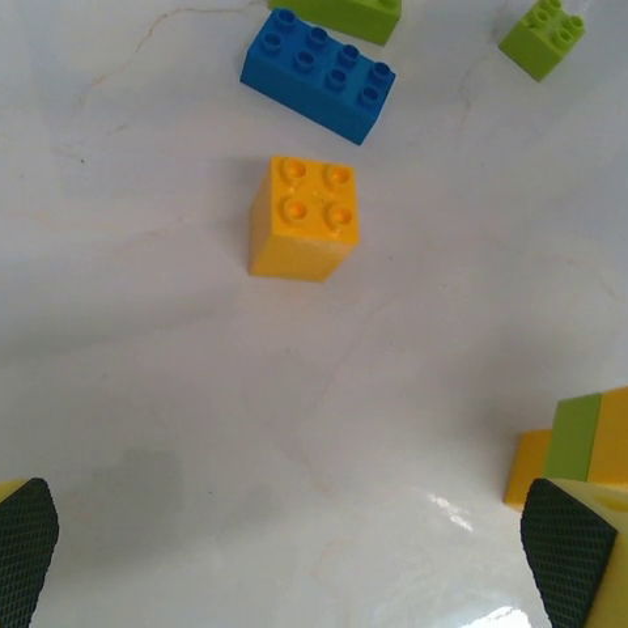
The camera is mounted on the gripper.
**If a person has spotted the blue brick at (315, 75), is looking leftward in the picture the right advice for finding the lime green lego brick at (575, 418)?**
No

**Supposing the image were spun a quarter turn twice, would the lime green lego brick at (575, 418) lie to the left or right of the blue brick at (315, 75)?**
Left

